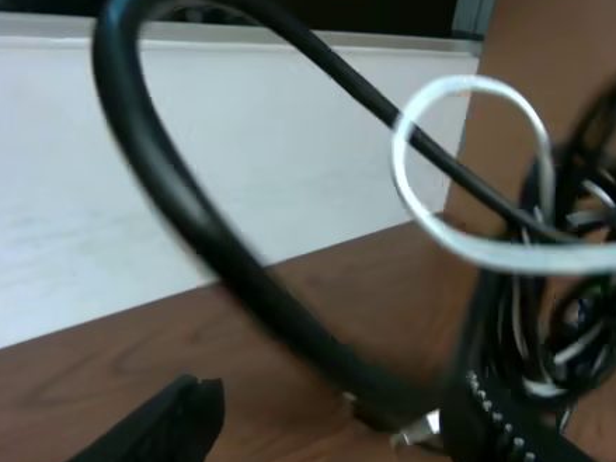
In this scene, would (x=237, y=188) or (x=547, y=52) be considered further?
(x=547, y=52)

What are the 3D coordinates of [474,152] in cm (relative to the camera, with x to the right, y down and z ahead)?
(37.3, -17.5, 99.6)

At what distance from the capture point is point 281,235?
2.623 feet

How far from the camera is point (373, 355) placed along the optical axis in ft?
2.087

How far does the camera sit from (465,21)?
0.950 metres

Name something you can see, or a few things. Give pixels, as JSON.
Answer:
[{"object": "loose black cable", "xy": [170, 195]}]

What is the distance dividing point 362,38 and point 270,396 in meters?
0.580

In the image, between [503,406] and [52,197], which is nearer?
[503,406]

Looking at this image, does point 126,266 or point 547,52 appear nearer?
point 126,266

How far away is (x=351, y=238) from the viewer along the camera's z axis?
36.38 inches

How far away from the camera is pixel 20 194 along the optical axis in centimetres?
52.1

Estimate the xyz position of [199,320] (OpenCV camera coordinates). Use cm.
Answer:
(-15.5, 13.0, 66.7)

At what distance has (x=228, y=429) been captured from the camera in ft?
1.678

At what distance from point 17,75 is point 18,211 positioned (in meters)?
0.148

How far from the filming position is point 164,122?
587 mm

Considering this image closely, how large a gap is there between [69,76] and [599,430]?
0.758 m

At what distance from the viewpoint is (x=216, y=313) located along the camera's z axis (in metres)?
0.683

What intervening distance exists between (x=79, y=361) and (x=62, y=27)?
1.266 feet
